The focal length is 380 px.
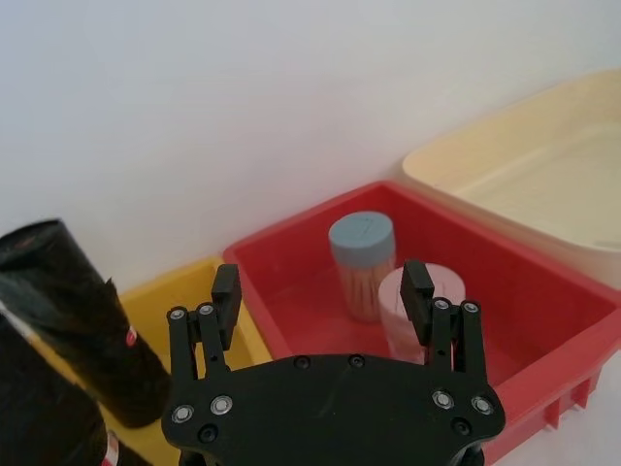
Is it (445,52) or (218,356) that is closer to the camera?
(218,356)

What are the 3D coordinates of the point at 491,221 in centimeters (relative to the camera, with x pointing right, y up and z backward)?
(13.7, 1.0, -28.7)

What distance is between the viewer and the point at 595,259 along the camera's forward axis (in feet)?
0.764

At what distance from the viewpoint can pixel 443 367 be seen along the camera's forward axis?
129 millimetres

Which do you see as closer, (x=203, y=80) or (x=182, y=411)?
(x=182, y=411)

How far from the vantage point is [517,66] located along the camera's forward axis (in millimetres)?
455

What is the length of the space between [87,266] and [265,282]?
168mm

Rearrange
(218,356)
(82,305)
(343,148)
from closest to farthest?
(218,356) < (82,305) < (343,148)

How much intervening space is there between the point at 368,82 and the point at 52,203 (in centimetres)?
29.3

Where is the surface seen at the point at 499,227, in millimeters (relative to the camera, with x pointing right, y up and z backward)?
(140, 5, -281)

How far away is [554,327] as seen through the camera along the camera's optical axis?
0.801 ft

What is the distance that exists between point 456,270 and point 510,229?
5.8 centimetres

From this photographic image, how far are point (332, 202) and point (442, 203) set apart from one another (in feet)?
0.351

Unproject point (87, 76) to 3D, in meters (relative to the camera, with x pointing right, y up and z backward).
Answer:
(-0.154, 0.110, -0.262)

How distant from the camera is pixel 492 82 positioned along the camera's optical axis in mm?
447

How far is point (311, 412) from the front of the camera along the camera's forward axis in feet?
0.344

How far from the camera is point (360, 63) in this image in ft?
1.196

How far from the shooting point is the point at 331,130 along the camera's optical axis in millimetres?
372

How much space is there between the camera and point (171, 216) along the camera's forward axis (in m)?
0.321

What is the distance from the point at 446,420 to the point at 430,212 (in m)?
0.246

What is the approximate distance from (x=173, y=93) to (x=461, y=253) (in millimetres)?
258

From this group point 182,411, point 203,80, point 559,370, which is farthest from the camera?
point 203,80

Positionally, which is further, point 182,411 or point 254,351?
point 254,351
